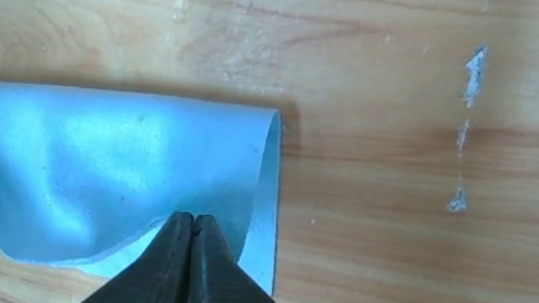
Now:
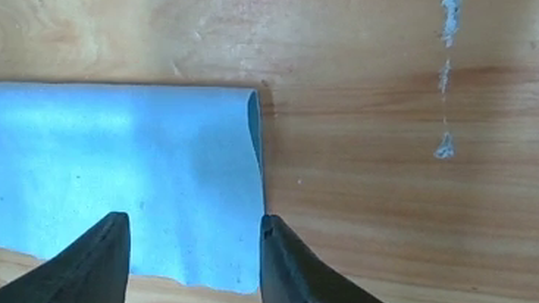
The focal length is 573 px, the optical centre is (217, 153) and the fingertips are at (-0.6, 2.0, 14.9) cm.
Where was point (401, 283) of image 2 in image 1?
out of view
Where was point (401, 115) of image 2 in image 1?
[418, 167]
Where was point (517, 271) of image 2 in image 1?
out of view
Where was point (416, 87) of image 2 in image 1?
[434, 142]
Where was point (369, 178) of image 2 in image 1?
[381, 224]
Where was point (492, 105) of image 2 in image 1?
[507, 165]
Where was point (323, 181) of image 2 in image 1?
[336, 223]
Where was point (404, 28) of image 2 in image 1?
[427, 86]
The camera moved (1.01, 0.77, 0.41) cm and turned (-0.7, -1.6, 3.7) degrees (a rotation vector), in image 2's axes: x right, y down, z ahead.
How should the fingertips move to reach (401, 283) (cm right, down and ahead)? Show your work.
Match in image 1: out of view, so can't triangulate
Estimated depth: about 15.7 cm
Right of the camera = (x - centre x) * depth / focal length = (401 - 217) * 15.7 / 573 = 5.0 cm
Down from the camera = (y - centre y) * depth / focal length = (283 - 153) * 15.7 / 573 = 3.6 cm
From the fingertips = (right, down, depth) - fingertips = (5.0, 3.6, 15.7) - (-0.6, 2.0, 14.9) = (5.6, 1.6, 0.8) cm
If I closed now, would that point be between the fingertips? no
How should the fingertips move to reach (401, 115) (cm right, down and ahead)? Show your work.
Match in image 1: (418, 167)
Lens distortion: small
With the camera's turn undone = (418, 167) rotated by (0.7, 1.6, -3.7) degrees = (436, 146)
Shift in x = 436 - 401 = 35 px
Pixels from centre = 436 - 217 = 219 px
Depth = (focal length * move right - pixels from centre * move ahead) / shift = (573 * 1.01 - 219 * 0.41) / 35 = (578.73 - 89.79) / 35 = 488.94 / 35 = 14.0 cm
Right of the camera = (x - centre x) * depth / focal length = (401 - 217) * 14.0 / 573 = 4.5 cm
Down from the camera = (y - centre y) * depth / focal length = (115 - 153) * 14.0 / 573 = -0.9 cm
From the fingertips = (right, down, depth) - fingertips = (4.5, -0.9, 14.0) - (-0.6, 2.0, 14.9) = (5.1, -2.9, -0.9) cm
If I closed now, would that point be between the fingertips? no
